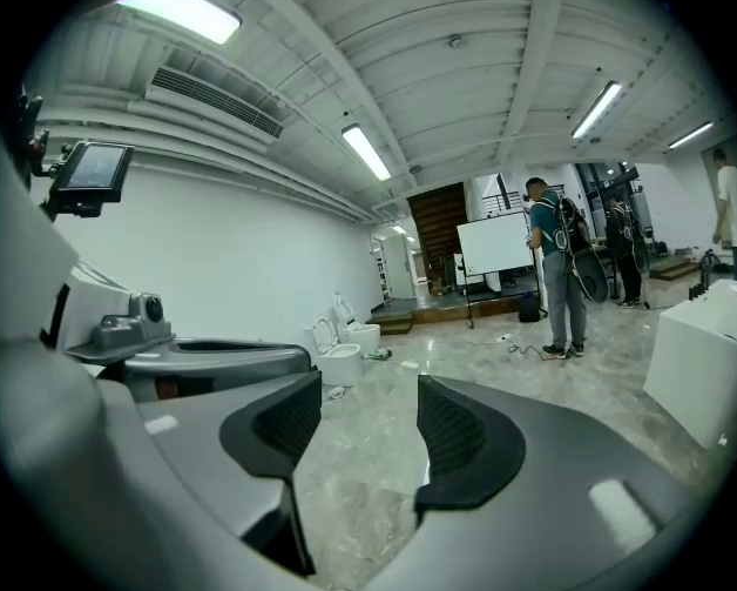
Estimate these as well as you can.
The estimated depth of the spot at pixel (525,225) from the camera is 212 cm.
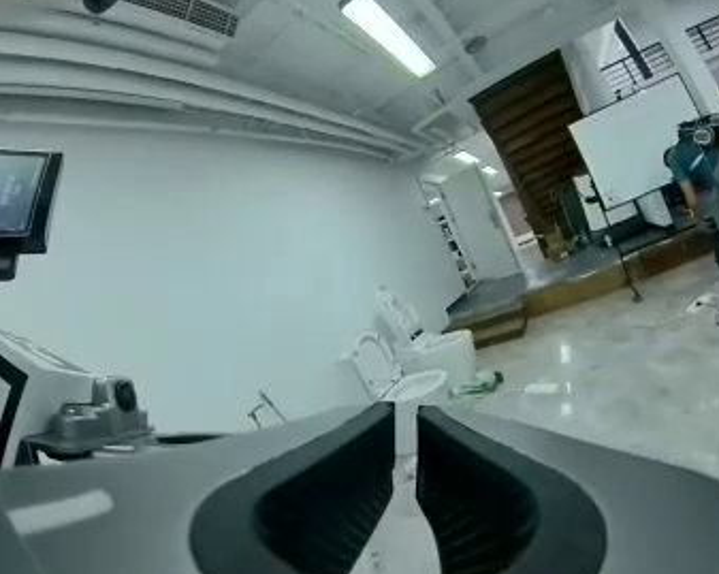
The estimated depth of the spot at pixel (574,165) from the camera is 335 cm.
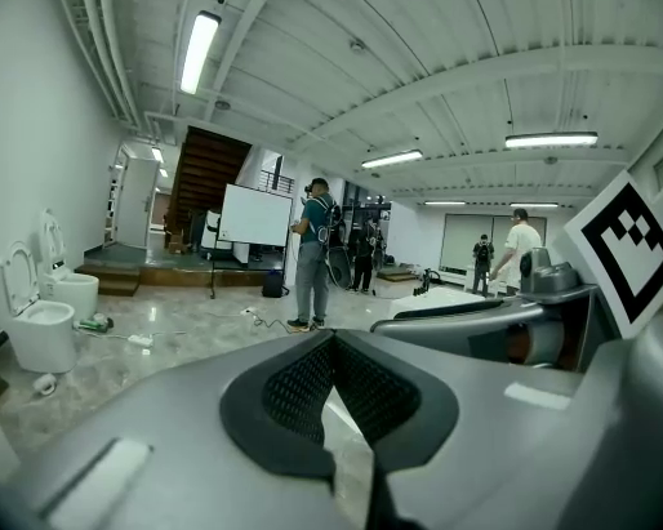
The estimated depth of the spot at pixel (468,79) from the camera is 101 cm.
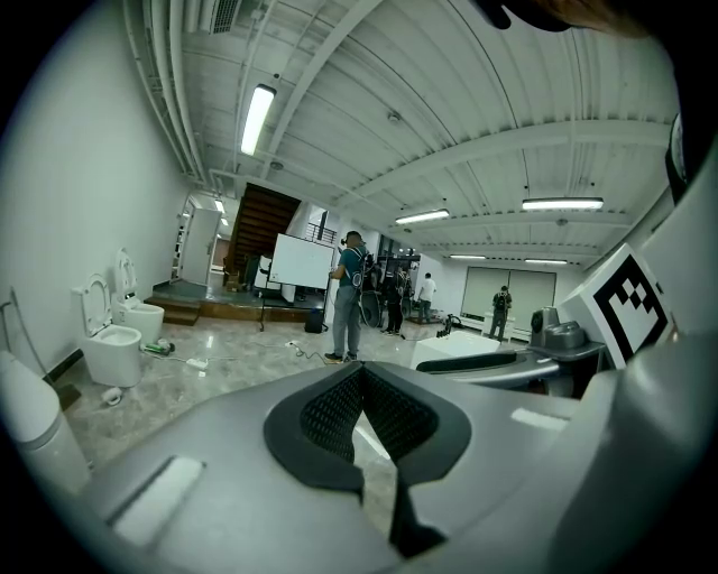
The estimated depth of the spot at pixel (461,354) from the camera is 139 cm.
